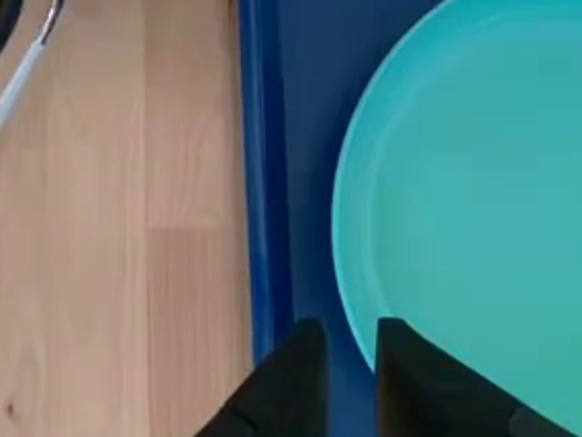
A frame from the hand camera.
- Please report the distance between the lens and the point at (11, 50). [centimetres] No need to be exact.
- 31 cm
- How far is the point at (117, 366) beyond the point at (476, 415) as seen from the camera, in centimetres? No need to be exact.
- 24 cm
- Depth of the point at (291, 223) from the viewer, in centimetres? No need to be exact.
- 33 cm
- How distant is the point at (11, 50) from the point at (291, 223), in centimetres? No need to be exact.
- 16 cm
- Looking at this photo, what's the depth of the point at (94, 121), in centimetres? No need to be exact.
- 32 cm
